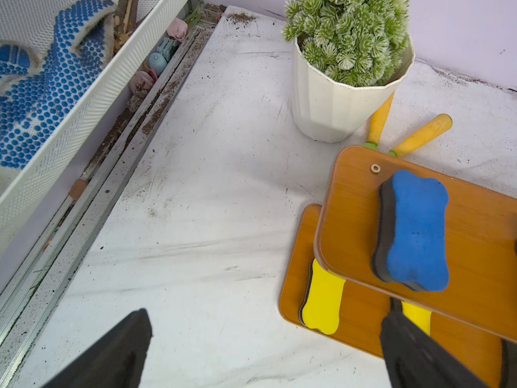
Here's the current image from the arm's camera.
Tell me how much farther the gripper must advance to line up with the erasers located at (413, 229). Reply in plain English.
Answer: About 0.060 m.
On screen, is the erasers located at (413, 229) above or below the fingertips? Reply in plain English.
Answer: The erasers located at (413, 229) appears above the fingertips in the picture.
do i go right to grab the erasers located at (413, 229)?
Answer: yes
